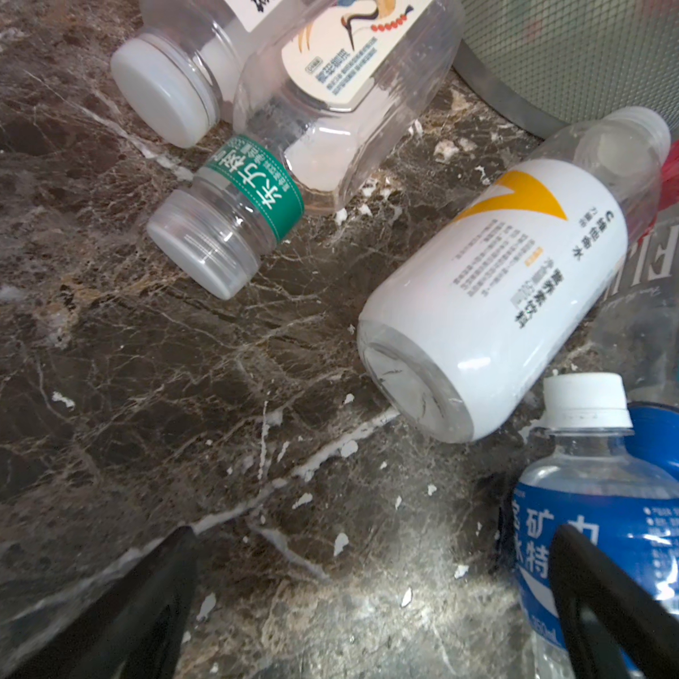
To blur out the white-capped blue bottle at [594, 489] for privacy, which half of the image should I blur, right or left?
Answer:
Right
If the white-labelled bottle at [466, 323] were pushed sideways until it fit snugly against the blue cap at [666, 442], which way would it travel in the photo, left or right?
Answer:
Right
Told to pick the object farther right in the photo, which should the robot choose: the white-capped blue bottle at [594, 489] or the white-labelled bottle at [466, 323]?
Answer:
The white-capped blue bottle
